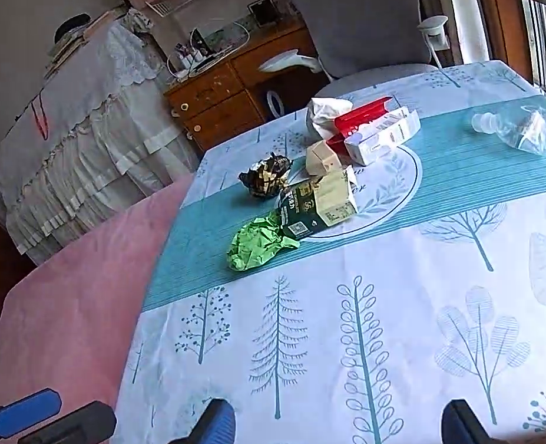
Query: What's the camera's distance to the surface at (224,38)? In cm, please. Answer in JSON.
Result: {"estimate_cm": 178.3}
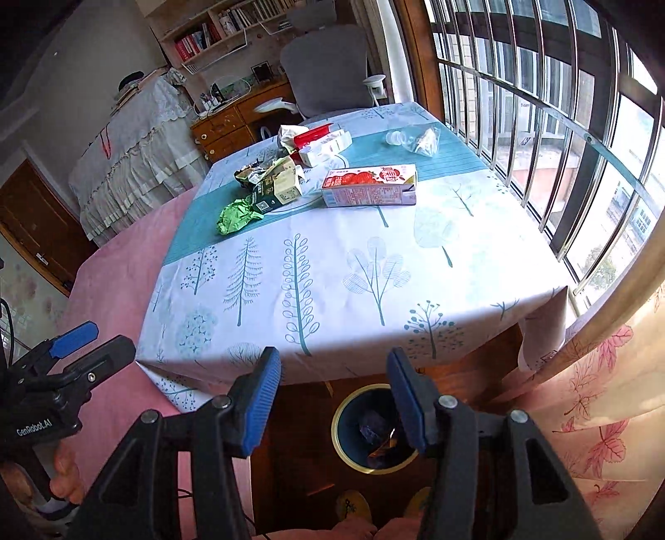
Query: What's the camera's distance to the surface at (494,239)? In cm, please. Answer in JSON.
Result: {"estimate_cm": 26.5}
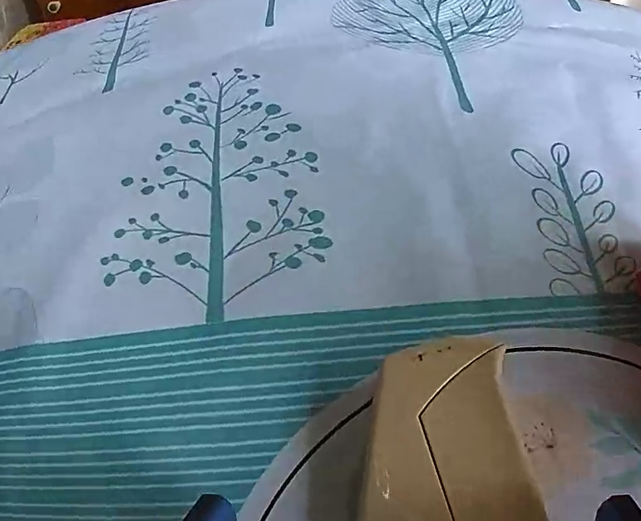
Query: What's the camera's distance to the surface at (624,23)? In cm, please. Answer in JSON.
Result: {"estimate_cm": 23.8}
